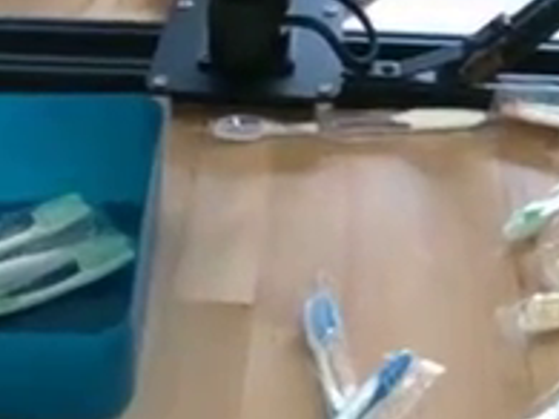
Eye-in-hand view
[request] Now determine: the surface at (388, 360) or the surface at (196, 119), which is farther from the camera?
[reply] the surface at (196, 119)
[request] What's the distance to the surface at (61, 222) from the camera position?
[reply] ~509 millimeters
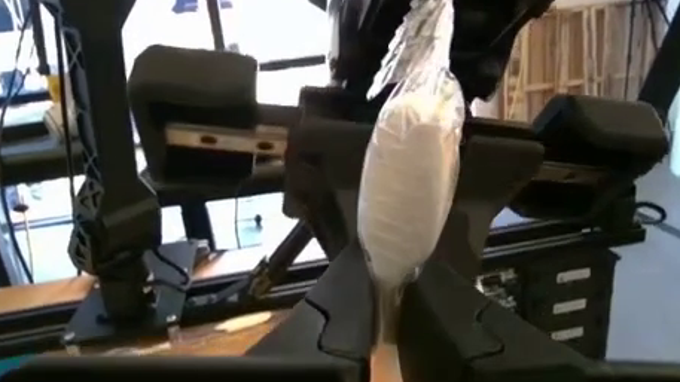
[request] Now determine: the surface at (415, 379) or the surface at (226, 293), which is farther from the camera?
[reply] the surface at (226, 293)
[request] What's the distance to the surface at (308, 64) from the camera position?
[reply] ~3095 millimeters
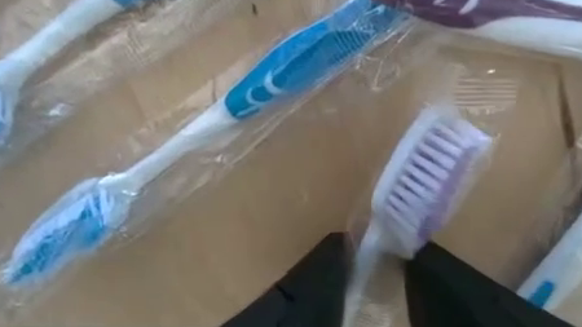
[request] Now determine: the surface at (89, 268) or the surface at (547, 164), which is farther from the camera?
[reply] the surface at (89, 268)
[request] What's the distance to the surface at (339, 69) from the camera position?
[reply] ~93 millimeters
